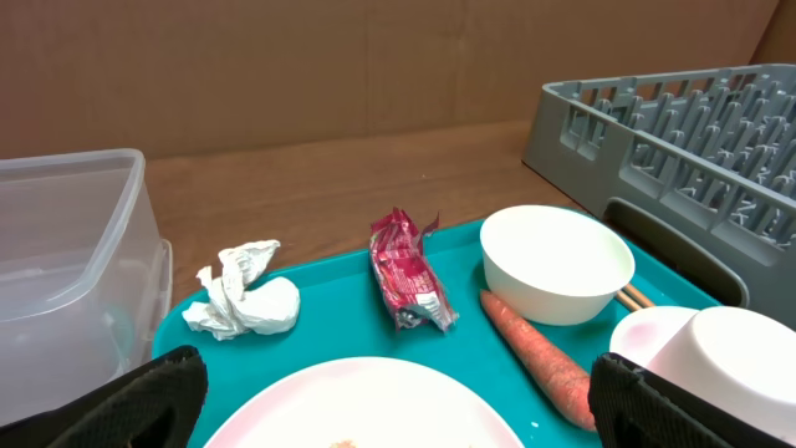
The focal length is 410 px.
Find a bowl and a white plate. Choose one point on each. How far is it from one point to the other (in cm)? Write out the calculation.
Bowl: pixel (560, 263), depth ≈ 35.6 cm
White plate: pixel (374, 402), depth ≈ 25.0 cm
Offset in the image plane ≈ 17.5 cm
Depth offset = 35.6 − 25.0 = 10.6 cm
Distance = √(offset in the image plane² + depth offset²) = √(17.5² + 10.6²) = 20.5 cm
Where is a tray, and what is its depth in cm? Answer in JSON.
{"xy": [343, 329], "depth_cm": 31.1}
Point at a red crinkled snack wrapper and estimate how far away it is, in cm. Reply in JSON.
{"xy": [416, 300], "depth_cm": 32.2}
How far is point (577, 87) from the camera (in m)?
0.54
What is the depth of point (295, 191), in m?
0.49
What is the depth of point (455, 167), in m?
0.55
